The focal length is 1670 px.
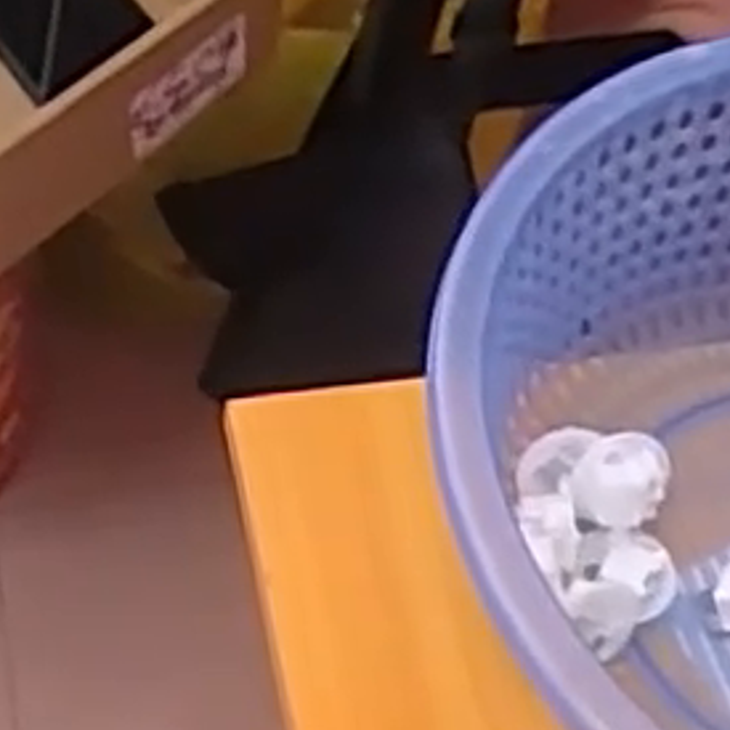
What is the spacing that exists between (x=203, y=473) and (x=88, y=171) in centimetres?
39.1

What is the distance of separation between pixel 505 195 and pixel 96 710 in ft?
2.412

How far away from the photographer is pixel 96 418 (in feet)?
3.672

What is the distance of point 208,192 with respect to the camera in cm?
96.8

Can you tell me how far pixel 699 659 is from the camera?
0.540 metres

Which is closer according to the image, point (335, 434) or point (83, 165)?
point (335, 434)

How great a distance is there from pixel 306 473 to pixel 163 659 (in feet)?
1.971

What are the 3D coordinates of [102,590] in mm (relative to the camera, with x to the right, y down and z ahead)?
(-179, 154, 1129)

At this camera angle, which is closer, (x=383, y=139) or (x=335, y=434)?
(x=335, y=434)

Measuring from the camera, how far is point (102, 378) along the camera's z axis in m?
1.115

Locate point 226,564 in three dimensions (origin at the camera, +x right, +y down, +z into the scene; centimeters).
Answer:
(-9.3, 13.4, 111.9)

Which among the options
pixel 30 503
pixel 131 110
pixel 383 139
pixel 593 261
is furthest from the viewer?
pixel 30 503

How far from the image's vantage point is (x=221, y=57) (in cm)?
79.4

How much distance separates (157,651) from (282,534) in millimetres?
601

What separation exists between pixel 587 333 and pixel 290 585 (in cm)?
13.5

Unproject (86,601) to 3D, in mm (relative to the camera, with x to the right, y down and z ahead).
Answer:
(-191, 162, 1131)

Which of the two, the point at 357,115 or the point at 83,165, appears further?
the point at 357,115

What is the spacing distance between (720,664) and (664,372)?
4.16 inches

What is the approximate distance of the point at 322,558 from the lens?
54.8 centimetres

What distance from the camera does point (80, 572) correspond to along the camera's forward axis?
3.707 ft

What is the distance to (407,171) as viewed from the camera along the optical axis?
0.897 metres

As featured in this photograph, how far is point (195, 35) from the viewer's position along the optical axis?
76.6 cm

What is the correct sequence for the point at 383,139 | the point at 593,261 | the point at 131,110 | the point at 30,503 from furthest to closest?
the point at 30,503, the point at 383,139, the point at 131,110, the point at 593,261
